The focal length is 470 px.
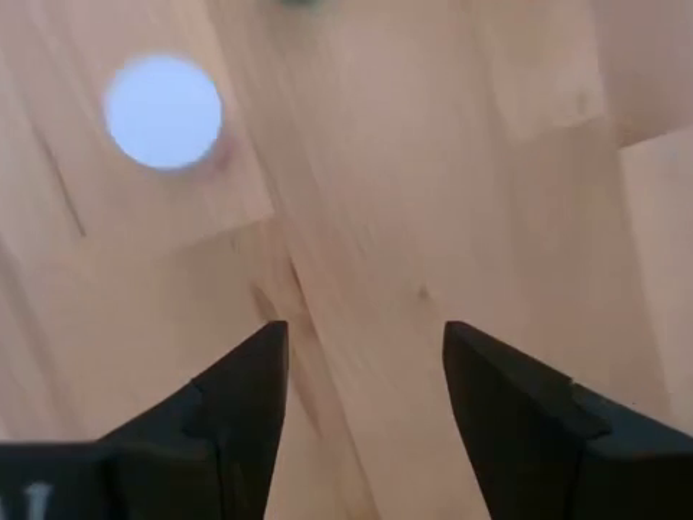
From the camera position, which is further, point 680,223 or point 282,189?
point 680,223

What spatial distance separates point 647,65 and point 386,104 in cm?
11.0

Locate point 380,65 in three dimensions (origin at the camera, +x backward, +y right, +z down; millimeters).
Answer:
(-172, 12, -71)

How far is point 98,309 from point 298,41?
12.0 centimetres

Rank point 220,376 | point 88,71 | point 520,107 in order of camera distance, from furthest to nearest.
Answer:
point 520,107
point 88,71
point 220,376

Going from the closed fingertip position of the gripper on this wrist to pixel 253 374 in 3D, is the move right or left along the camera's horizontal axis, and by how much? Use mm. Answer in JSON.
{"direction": "left", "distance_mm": 22}

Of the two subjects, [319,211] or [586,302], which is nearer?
[319,211]

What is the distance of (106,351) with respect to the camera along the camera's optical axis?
0.167 m

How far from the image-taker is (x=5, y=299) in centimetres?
15.9

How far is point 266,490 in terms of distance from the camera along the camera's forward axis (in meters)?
0.080

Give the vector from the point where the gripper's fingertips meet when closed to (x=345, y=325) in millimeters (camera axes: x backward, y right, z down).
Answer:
(-73, -7, 7)

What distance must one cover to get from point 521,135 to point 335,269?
0.090m

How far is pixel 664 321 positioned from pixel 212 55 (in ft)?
0.704

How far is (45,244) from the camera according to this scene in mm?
159

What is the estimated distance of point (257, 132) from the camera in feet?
0.550

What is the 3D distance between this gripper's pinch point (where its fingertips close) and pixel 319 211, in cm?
7.7

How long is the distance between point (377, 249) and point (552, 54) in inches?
4.02

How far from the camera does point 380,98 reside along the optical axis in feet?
0.570

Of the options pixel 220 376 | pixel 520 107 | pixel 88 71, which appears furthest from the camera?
pixel 520 107

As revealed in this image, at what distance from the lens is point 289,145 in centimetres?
17.0

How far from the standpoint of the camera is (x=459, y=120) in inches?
7.10

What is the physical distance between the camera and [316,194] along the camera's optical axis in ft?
0.571

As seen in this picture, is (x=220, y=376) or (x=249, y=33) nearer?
(x=220, y=376)

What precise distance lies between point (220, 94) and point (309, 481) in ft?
0.501

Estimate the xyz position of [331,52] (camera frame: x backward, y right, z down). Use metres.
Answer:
(-0.169, -0.006, -0.075)

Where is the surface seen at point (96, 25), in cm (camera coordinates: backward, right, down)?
(-15.4, -8.5, -7.9)

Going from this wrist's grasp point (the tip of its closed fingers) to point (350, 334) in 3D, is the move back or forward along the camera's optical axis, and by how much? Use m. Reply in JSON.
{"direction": "forward", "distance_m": 0.073}
